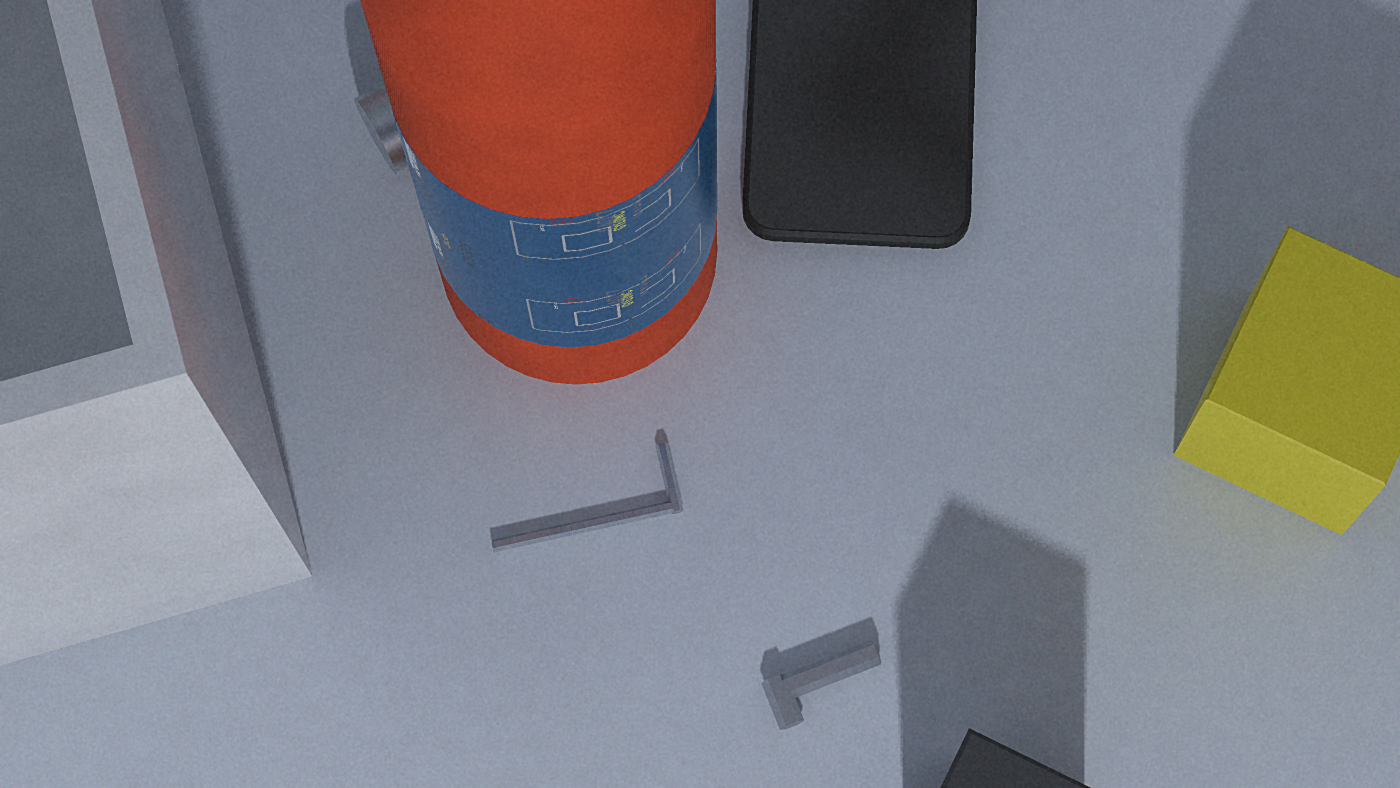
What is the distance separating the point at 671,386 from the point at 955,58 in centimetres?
14.0

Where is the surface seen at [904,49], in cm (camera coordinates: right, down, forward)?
(6.5, -11.0, 93.9)

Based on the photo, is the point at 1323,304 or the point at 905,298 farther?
the point at 905,298

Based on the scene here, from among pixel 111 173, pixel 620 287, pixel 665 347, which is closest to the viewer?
pixel 111 173

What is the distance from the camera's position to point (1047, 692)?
2.918ft

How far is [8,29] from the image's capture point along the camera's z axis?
94.9 centimetres

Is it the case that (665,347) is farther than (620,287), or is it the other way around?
(665,347)

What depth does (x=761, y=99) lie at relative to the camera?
3.066 feet

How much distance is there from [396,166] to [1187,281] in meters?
0.252

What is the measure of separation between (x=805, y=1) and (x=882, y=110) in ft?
0.147

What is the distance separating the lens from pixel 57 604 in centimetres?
84.8

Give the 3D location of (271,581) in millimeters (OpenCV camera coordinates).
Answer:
(-130, 57, 893)

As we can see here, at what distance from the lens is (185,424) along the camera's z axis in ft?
2.381

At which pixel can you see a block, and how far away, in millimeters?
(1307,386), 850 millimeters

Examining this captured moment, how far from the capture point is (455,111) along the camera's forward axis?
707 millimetres

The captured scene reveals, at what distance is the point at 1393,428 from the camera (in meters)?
0.846

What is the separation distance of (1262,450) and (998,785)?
0.130m

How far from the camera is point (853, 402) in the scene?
915 mm
